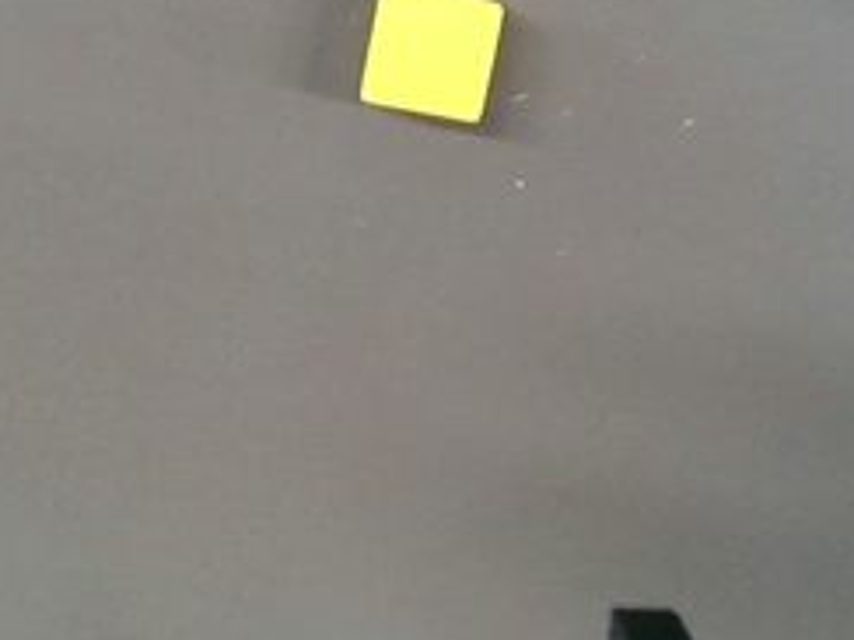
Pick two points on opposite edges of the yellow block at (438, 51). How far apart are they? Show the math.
True size: about 5.0 cm
Edges: (373, 39), (490, 62)
Size in the image = sqrt((490 - 373)^2 + (62 - 39)^2) = 119 px
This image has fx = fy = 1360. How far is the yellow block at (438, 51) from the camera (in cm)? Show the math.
Distance = focal length * true size / size in the image = 1360 * 5.0 / 119 = 57.1 cm
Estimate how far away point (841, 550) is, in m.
0.62
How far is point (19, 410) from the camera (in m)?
0.64
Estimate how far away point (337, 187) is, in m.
0.61
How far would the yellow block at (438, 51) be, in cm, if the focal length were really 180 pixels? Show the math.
Distance = focal length * true size / size in the image = 180 * 5.0 / 119 = 7.6 cm
